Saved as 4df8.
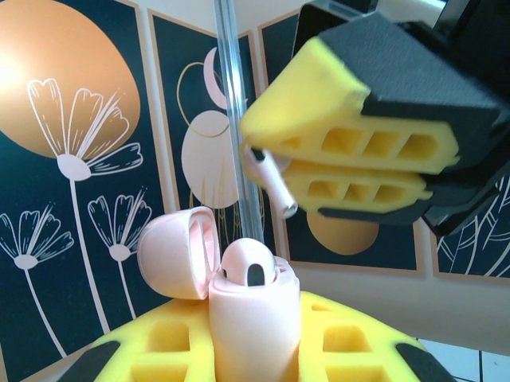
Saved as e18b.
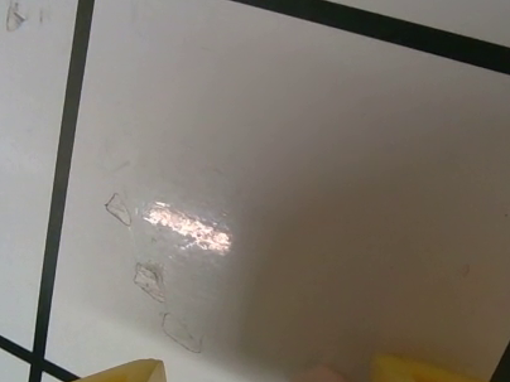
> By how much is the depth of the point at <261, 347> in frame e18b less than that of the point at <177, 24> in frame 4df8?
0.62 metres.
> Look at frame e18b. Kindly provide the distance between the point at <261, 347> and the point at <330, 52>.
About 0.06 metres.
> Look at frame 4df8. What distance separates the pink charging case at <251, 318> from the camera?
About 0.06 metres.
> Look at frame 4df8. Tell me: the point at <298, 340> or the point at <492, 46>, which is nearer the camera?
The point at <298, 340>.
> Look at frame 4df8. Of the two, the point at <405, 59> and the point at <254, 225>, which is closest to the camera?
The point at <405, 59>.
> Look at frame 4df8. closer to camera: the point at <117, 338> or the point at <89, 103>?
The point at <117, 338>.
